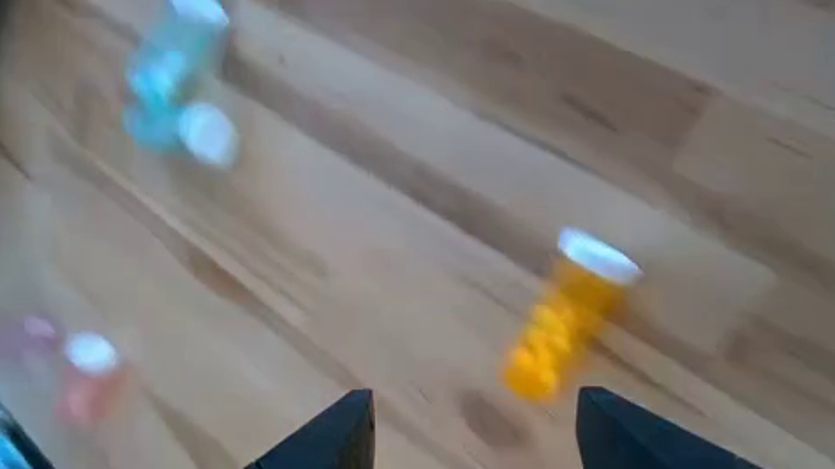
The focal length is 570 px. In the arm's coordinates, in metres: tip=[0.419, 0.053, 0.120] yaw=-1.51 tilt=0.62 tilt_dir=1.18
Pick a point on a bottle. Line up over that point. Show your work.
Bottle: at (592, 277)
Spot straight below the gripper: (637, 333)
Error right in the image ≈ -0.016 m
Error up in the image ≈ 0.020 m
Image right, in the arm's axes = (cos(yaw), sin(yaw)) = (cos(-1.51), sin(-1.51)) = (0.061, -0.998)
Image up, in the arm's axes = (-sin(yaw), cos(yaw)) = (0.998, 0.061)
Move = error right × image right + error up × image up = -0.016 × (0.061, -0.998) + 0.020 × (0.998, 0.061) = (0.019, 0.017) m
New position = tip + move = (0.419, 0.053) + (0.019, 0.017) = (0.438, 0.070) m
Length of the move = √(0.019² + 0.017²) = 0.025 m
Lined up before moving (within 0.02 m)? 0.025 ≥ 0.02, so no
